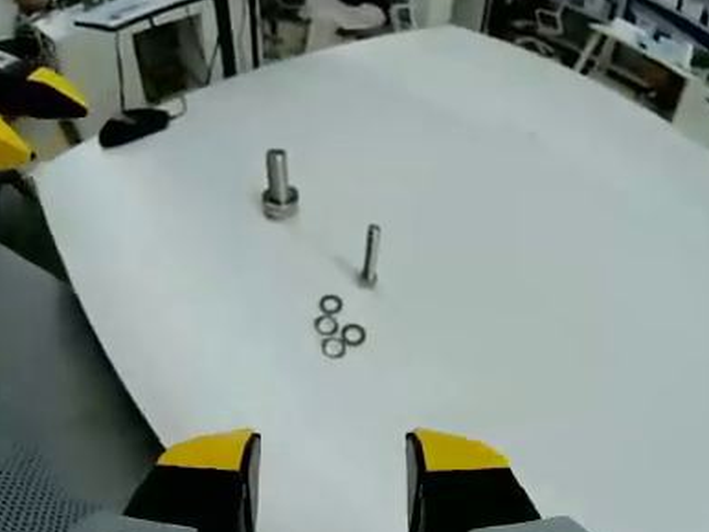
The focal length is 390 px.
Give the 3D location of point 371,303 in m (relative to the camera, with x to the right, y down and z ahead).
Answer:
(0.014, 0.029, 0.301)

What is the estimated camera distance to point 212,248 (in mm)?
331

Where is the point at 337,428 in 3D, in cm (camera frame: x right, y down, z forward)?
(-1.0, 10.3, 23.2)

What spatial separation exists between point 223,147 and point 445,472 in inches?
17.97

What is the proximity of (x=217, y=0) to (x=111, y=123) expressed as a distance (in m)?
0.460

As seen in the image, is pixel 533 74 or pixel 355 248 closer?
pixel 355 248

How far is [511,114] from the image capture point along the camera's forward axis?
56.3 cm

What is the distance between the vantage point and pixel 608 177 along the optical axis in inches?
18.45

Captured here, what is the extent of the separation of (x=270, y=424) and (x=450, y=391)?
0.123 metres

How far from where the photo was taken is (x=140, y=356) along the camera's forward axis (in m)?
0.253

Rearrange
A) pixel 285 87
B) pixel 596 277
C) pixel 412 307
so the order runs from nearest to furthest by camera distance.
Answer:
pixel 412 307, pixel 596 277, pixel 285 87

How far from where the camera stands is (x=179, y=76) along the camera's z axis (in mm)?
2144

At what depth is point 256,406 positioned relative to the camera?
0.238 m

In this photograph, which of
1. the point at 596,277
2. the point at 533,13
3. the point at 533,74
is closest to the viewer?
the point at 596,277

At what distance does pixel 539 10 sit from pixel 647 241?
419.4 centimetres

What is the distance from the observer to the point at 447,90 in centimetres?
60.6

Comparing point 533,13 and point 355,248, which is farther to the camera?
point 533,13

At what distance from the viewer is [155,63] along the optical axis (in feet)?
6.620

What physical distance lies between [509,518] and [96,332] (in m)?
0.313

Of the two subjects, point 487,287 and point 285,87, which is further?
point 285,87

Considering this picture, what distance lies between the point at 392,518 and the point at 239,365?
5.72 inches

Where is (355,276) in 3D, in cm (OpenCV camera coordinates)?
(0.1, 0.8, 31.8)

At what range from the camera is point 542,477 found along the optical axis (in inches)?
8.25
